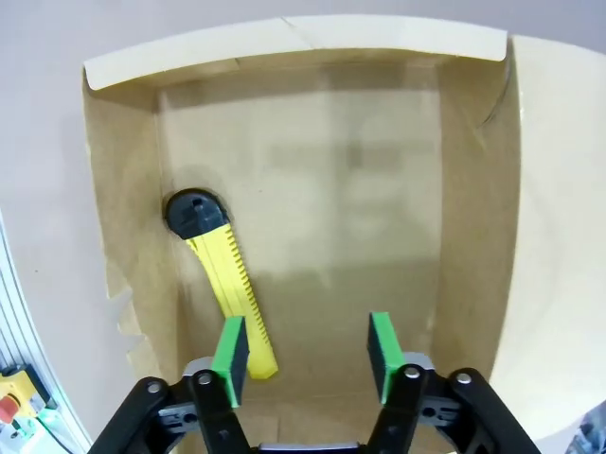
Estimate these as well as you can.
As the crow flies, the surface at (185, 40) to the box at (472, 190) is 15.8 centimeters.
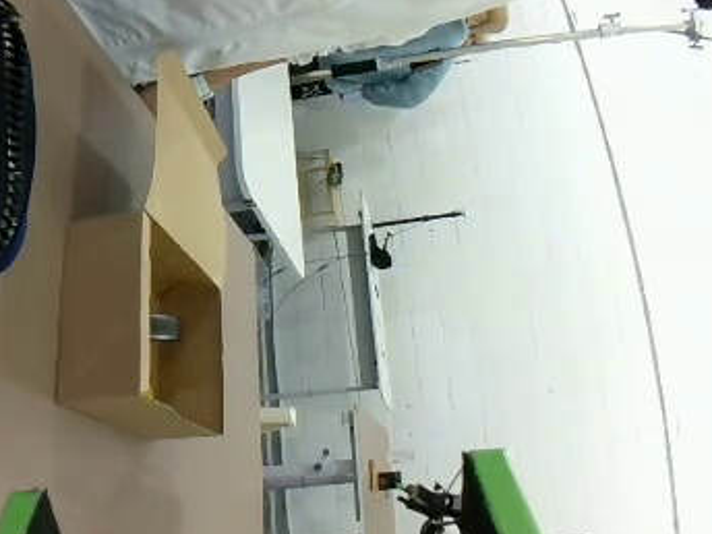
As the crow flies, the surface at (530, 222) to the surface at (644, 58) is 140.6 centimeters.
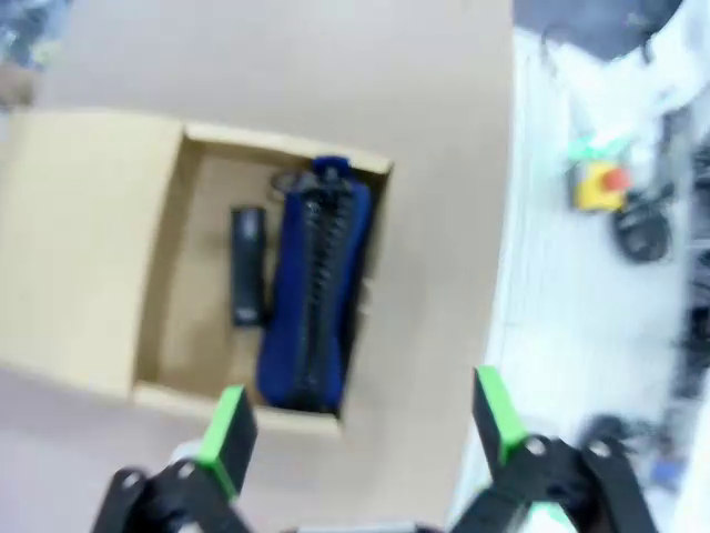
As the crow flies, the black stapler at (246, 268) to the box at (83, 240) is 14.7 centimeters.
